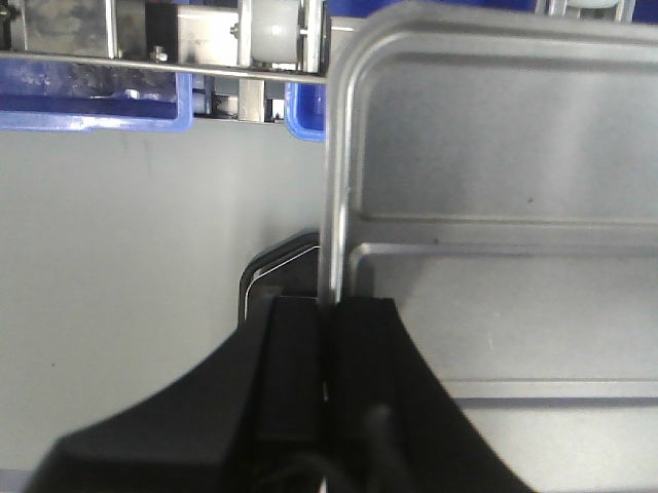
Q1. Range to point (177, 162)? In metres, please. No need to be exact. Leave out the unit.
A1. 0.94

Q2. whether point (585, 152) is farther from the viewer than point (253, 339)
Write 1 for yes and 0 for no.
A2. 1

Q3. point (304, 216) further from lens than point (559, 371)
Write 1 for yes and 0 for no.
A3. 1

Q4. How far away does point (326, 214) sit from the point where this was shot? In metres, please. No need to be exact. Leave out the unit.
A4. 0.13

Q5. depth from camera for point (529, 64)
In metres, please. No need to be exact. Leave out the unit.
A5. 0.13

